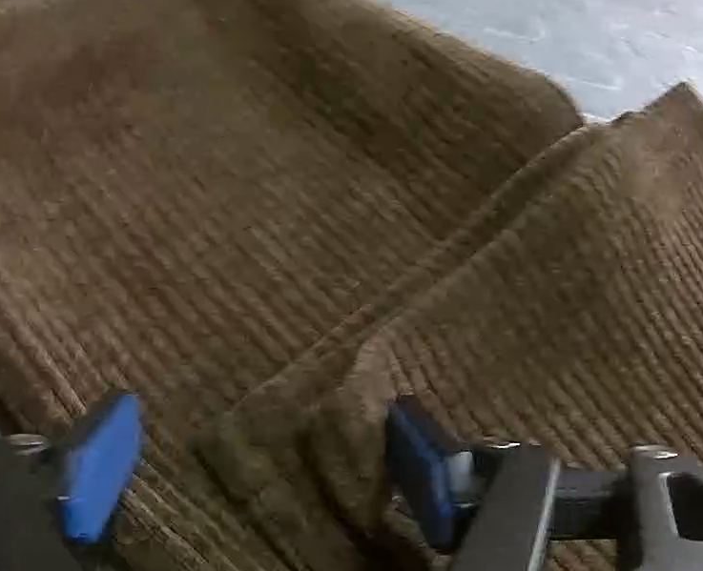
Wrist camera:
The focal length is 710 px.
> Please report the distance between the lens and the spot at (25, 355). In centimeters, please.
~17.0 centimeters
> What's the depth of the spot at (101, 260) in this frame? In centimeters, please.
~19.1 centimeters
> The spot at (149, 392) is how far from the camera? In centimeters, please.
~17.2 centimeters
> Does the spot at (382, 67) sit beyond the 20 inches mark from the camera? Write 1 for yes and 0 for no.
0
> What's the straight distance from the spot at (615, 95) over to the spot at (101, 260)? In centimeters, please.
~30.3 centimeters
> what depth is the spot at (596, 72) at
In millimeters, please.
~383 millimeters
